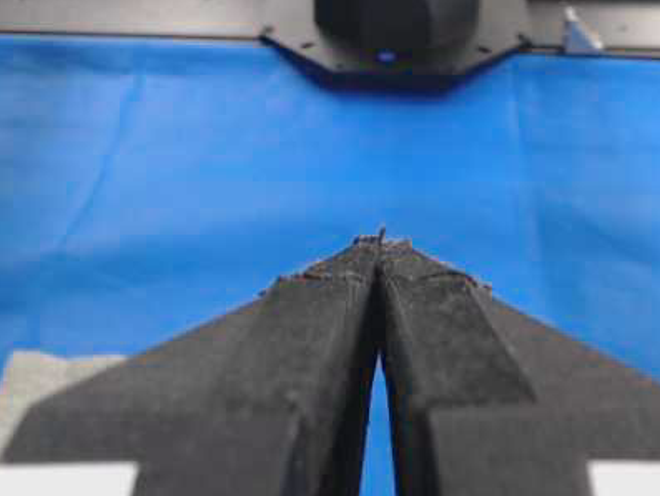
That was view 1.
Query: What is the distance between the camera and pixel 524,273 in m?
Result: 0.579
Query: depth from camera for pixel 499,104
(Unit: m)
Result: 0.741
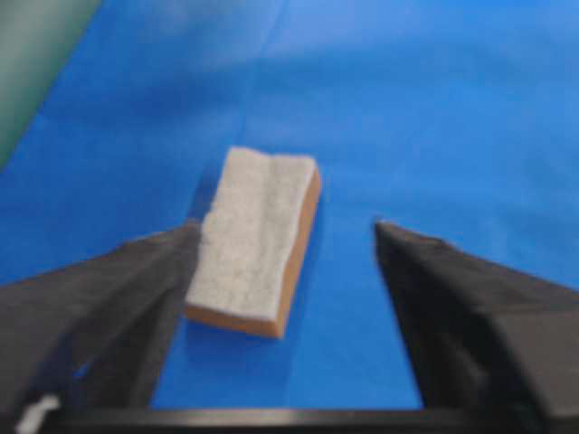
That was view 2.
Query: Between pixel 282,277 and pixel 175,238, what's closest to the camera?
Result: pixel 175,238
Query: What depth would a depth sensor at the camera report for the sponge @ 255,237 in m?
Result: 0.283
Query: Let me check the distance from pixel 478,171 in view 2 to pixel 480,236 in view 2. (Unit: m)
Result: 0.045
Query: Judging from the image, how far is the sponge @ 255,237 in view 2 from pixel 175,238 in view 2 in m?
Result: 0.139
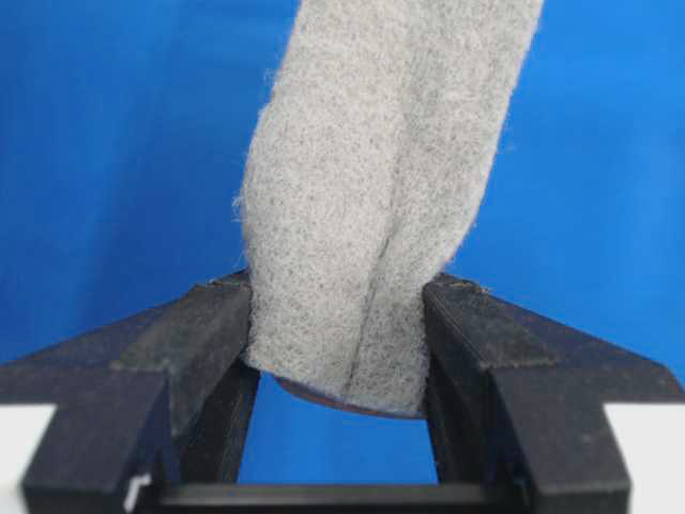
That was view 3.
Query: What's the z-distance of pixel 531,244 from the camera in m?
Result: 0.212
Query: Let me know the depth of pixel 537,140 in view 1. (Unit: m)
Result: 0.698
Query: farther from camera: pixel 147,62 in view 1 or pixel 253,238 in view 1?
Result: pixel 147,62 in view 1
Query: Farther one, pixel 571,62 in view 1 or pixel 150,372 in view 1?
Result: pixel 571,62 in view 1
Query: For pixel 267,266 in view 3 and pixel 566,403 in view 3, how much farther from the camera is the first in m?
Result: 0.050
